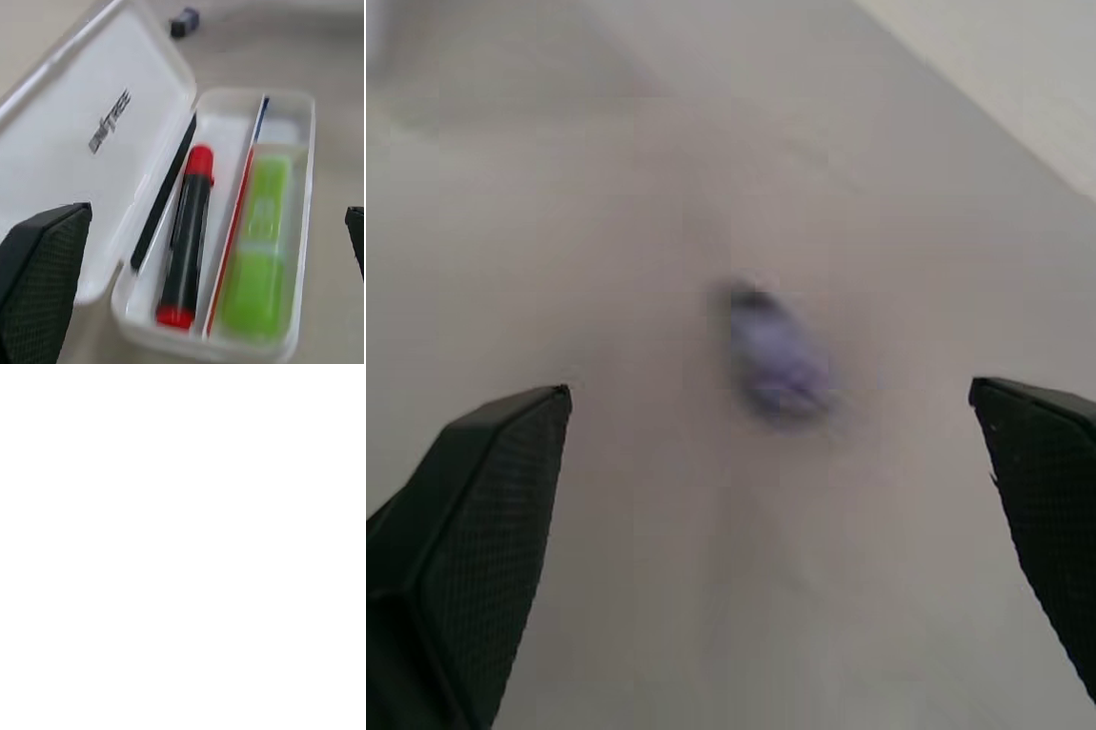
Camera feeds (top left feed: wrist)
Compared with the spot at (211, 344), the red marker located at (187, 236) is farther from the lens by 3.7cm.
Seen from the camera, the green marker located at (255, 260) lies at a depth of 18.7cm.
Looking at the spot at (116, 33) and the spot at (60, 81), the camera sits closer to the spot at (60, 81).
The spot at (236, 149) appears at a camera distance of 26.0cm.
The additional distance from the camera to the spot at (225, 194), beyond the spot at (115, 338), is 5.8cm.
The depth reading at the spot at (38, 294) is 6.8cm.
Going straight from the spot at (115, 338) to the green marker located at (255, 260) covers 7.7cm.
